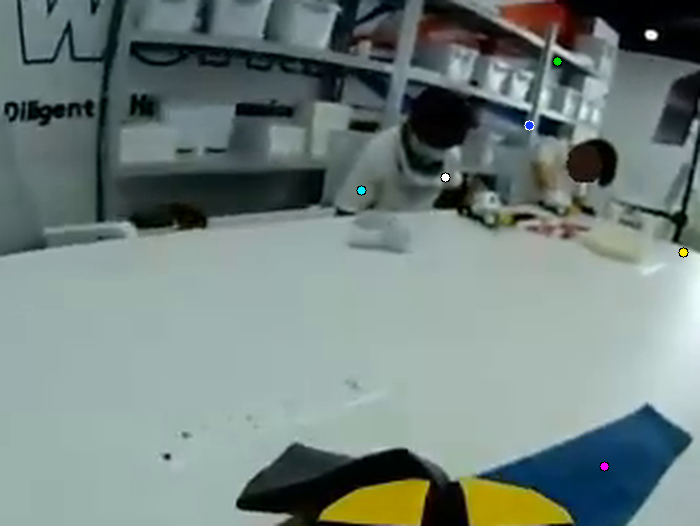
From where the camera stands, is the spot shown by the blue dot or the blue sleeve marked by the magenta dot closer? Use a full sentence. Of the spot shown by the blue dot and the blue sleeve marked by the magenta dot, the one in front from the camera's view is the blue sleeve marked by the magenta dot.
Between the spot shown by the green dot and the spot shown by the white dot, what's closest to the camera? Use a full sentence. Checking the spot shown by the green dot against the spot shown by the white dot, the one with less depth is the spot shown by the white dot.
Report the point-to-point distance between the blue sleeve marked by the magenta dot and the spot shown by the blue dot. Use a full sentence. The distance from the blue sleeve marked by the magenta dot to the spot shown by the blue dot is 11.3 feet.
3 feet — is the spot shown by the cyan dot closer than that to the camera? no
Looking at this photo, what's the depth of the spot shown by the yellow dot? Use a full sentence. The depth of the spot shown by the yellow dot is 4.6 feet.
